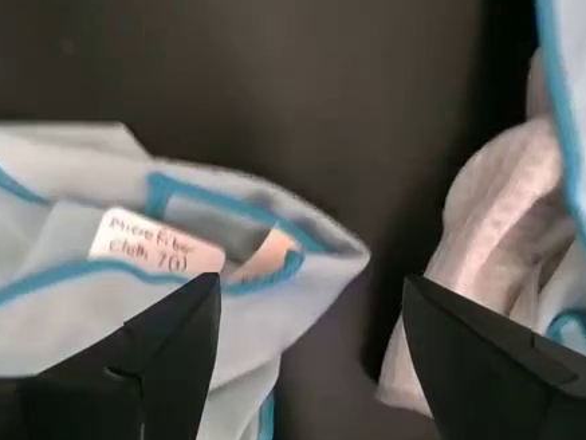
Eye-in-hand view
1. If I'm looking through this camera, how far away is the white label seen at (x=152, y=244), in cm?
The white label seen at (x=152, y=244) appears at a camera distance of 15.9 centimetres.
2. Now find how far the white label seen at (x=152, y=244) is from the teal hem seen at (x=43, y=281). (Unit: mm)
From the teal hem seen at (x=43, y=281) to the white label seen at (x=152, y=244) it is 43 millimetres.
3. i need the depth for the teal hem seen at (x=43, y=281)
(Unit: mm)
The camera sees the teal hem seen at (x=43, y=281) at a depth of 157 millimetres.
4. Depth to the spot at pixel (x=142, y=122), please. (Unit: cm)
The distance between the lens and the spot at pixel (x=142, y=122) is 17.7 centimetres.
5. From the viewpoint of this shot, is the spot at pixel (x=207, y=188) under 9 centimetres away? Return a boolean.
false
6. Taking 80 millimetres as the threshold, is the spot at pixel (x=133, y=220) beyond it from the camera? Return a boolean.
true
